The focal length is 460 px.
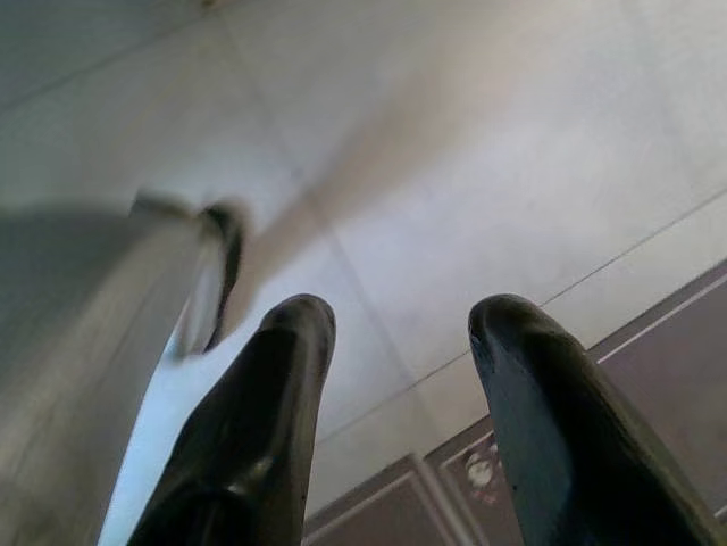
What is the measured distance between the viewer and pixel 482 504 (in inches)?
26.70

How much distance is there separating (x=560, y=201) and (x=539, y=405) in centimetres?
65.5

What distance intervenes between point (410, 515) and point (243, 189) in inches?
20.59

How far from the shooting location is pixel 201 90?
1.843 feet

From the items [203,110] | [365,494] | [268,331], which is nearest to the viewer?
[268,331]

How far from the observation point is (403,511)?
669 millimetres

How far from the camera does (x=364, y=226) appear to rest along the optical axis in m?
0.62

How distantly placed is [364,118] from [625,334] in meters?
0.51

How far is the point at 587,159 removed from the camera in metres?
0.66

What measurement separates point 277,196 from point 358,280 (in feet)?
0.51

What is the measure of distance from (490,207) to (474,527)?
47.5cm

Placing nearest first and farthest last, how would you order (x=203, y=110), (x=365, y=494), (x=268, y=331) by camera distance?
(x=268, y=331)
(x=203, y=110)
(x=365, y=494)

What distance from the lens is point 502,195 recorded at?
0.64m

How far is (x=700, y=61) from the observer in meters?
0.67

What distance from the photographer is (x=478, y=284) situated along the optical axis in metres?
0.65

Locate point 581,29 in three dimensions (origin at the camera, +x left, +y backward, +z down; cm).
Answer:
(-30.8, -63.3, -33.4)

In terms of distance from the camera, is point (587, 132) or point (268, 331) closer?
point (268, 331)

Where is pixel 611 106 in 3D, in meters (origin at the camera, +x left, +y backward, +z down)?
(-0.363, -0.656, -0.234)

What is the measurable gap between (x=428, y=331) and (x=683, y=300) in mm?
416

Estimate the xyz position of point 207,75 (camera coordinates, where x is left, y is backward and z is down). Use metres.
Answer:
(0.190, -0.560, -0.237)

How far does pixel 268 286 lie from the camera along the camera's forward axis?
0.61 meters

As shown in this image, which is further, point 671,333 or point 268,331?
point 671,333
